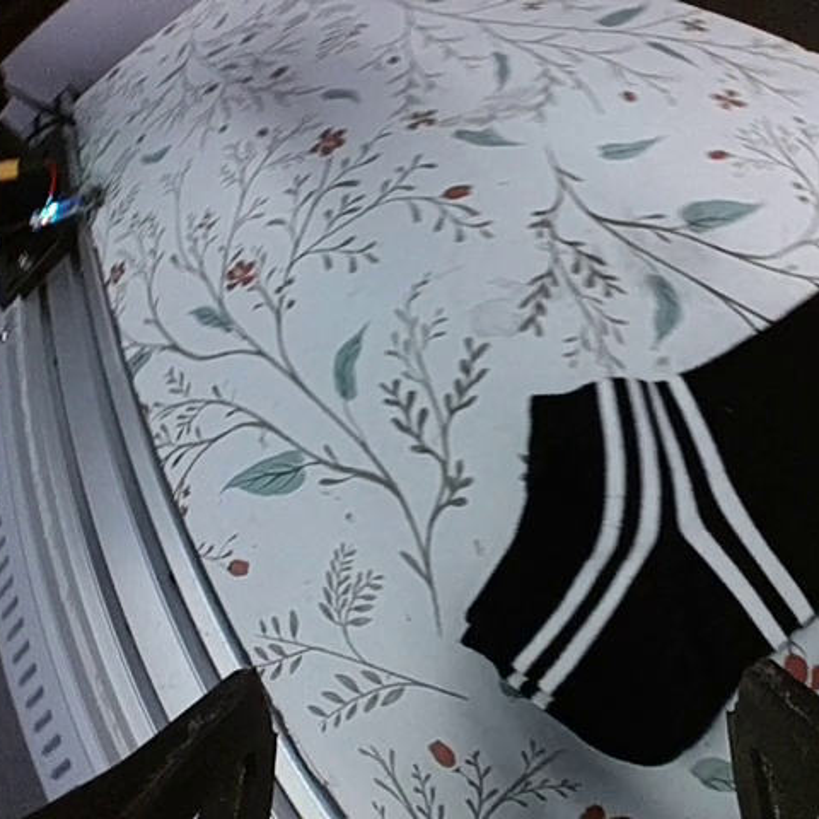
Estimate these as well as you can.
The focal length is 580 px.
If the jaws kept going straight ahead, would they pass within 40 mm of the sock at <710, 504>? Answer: no
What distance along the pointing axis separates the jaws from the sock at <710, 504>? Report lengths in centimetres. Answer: 5.7 cm
